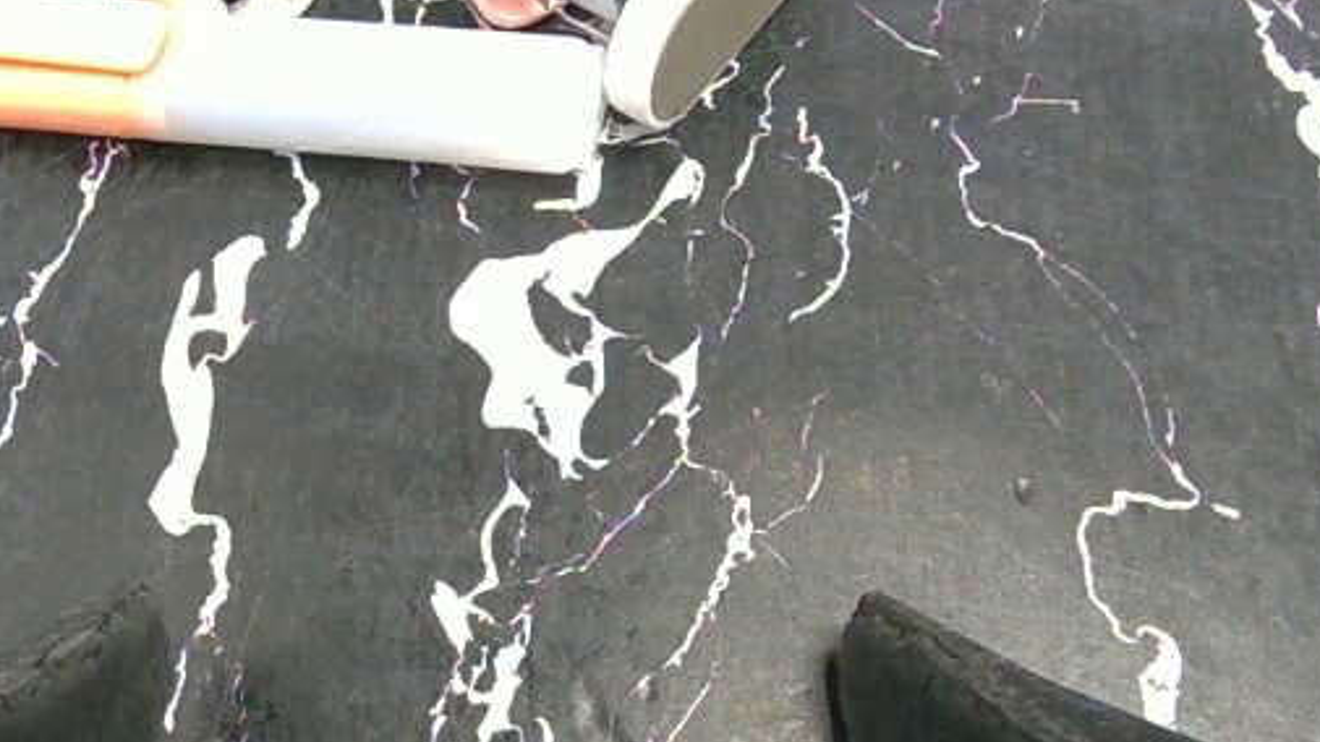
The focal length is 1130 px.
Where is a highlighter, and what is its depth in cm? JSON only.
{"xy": [66, 64], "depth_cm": 18.6}
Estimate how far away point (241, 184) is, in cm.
19.2
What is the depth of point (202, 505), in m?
0.171
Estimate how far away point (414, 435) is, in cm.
17.2
